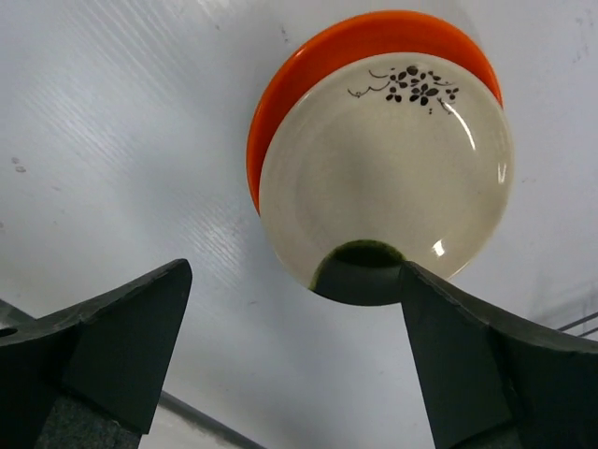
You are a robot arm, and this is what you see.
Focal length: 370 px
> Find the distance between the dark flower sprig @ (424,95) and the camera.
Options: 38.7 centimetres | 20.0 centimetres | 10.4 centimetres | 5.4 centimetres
20.0 centimetres
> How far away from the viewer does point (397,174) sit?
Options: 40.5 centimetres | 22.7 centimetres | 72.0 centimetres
22.7 centimetres
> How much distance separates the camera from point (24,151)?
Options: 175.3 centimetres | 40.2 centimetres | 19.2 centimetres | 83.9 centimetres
19.2 centimetres
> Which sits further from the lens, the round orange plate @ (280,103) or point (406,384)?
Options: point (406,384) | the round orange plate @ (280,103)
point (406,384)
